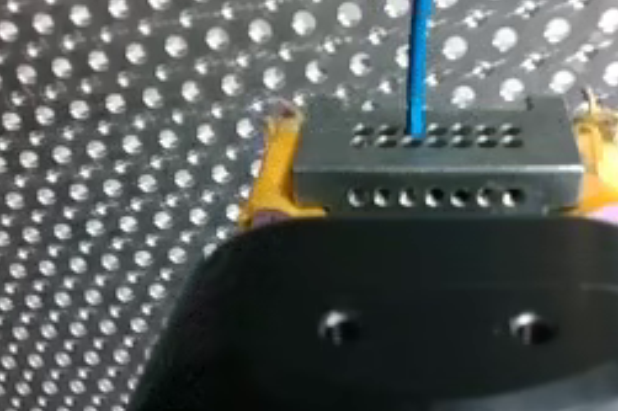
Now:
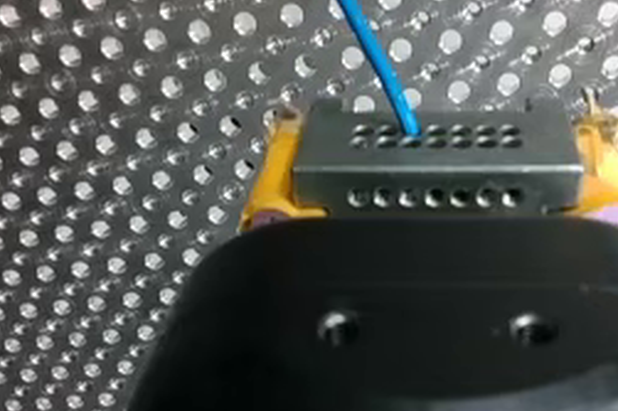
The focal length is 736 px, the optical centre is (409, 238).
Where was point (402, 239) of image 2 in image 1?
on the gripper
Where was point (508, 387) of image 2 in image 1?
on the gripper
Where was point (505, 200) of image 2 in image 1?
moved
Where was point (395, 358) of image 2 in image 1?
on the gripper
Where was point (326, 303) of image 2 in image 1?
on the gripper
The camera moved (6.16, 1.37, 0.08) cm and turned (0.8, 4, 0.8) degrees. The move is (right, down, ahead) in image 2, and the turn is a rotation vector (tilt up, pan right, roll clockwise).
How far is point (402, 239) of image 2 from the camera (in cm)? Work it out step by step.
Match in image 1: it moves with the camera, so can't triangulate
Estimated depth ≈ 9.3 cm
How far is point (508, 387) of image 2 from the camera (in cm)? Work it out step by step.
Match in image 1: it moves with the camera, so can't triangulate
Estimated depth ≈ 7.2 cm
